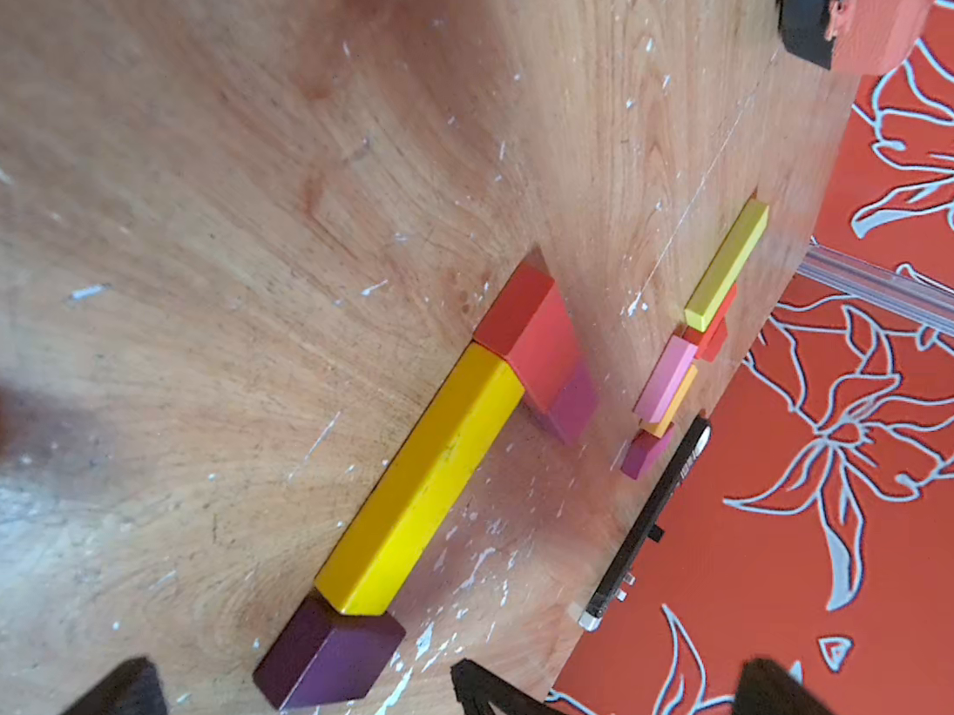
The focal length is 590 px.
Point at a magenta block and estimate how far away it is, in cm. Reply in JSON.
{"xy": [328, 657], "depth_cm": 18.6}
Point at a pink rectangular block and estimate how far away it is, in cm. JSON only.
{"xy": [676, 360], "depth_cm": 41.2}
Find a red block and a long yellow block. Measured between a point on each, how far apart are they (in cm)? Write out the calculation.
Red block: pixel (525, 331), depth: about 19.1 cm
Long yellow block: pixel (386, 537), depth: about 18.5 cm
Gap across the image: about 7.6 cm
Depth gap = 19.1 - 18.5 = 0.6 cm
Straight-line distance = sqrt(gap across the image^2 + depth gap^2) = sqrt(7.6^2 + 0.6^2) = 7.6 cm
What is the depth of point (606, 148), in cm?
21.1
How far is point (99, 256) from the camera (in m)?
0.09
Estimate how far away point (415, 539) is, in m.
0.20
